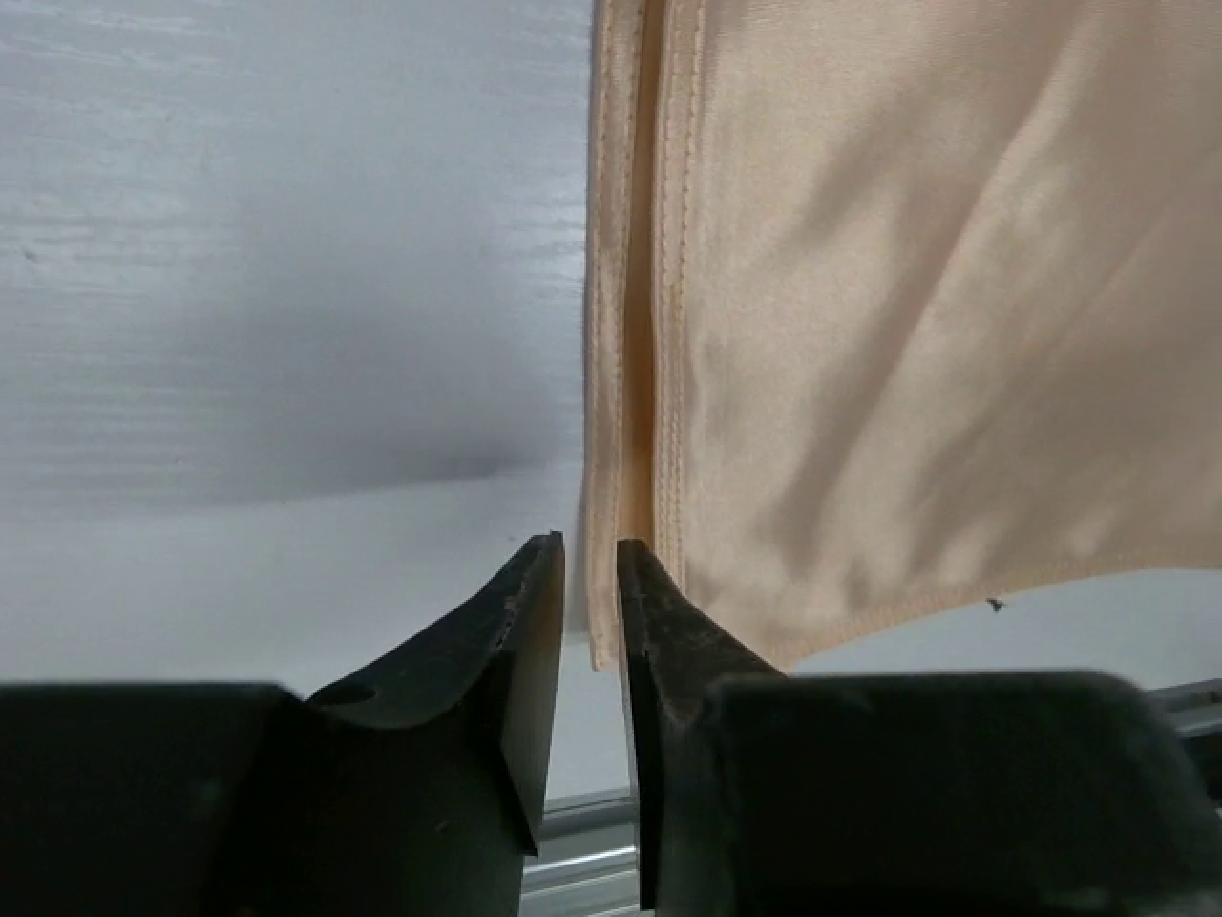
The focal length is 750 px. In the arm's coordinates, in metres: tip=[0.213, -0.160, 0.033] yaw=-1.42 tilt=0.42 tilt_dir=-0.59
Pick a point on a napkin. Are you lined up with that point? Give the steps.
Napkin: at (898, 304)
Where the gripper would land: (557, 478)
Offset right in the image ≈ 0.079 m
Offset up in the image ≈ 0.035 m
Image right, in the arm's axes = (cos(yaw), sin(yaw)) = (cos(-1.42), sin(-1.42)) = (0.150, -0.989)
Image up, in the arm's axes = (-sin(yaw), cos(yaw)) = (0.989, 0.150)
Move = offset right * image right + offset up * image up = 0.079 * (0.150, -0.989) + 0.035 * (0.989, 0.150) = (0.046, -0.073) m
Goal = tip + move = (0.213, -0.160) + (0.046, -0.073) = (0.259, -0.233) m
Length of the move = sqrt(0.046^2 + (-0.073)^2) = 0.086 m
Lined up (within 0.02 m)? 0.086 >= 0.02, so no
